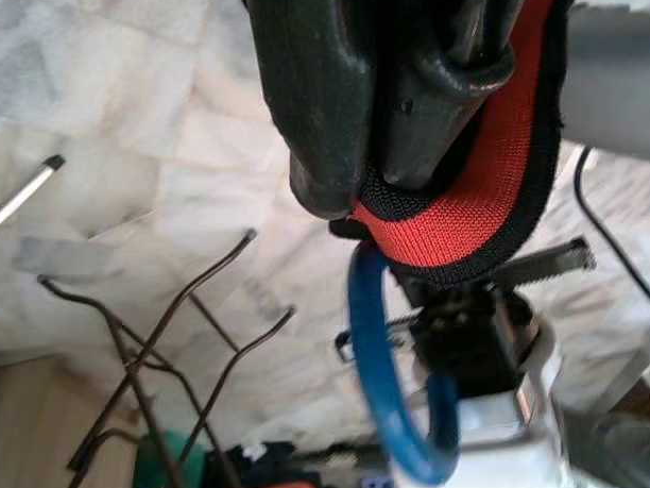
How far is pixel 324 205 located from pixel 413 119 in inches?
0.97

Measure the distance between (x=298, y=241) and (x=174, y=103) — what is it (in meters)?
0.497

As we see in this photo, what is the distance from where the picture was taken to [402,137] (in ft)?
0.216

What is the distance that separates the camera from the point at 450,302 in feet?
0.578

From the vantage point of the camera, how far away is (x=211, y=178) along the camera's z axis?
3.231 feet

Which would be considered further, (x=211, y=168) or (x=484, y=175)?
(x=211, y=168)

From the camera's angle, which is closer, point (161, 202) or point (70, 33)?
point (70, 33)

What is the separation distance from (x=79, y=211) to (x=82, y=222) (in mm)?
37

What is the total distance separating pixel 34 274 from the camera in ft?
3.672

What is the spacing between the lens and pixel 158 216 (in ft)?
3.417

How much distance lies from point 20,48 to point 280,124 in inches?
36.17

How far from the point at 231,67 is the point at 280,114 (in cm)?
83.8

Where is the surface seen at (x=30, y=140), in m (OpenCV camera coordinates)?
(-0.611, -0.214, 0.861)

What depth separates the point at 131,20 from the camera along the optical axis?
2.396 ft

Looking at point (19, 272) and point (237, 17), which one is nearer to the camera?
point (237, 17)

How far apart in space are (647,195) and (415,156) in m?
1.454

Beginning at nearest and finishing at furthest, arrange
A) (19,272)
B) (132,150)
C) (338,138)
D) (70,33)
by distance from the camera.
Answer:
(338,138)
(70,33)
(132,150)
(19,272)

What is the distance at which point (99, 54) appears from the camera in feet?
2.507

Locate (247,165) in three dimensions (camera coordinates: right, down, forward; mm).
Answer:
(-179, -182, 975)

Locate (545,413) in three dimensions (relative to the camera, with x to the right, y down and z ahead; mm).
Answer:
(85, 65, 159)

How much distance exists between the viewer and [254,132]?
3.008 feet

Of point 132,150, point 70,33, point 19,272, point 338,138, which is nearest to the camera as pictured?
point 338,138

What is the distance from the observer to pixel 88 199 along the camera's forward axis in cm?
97.4
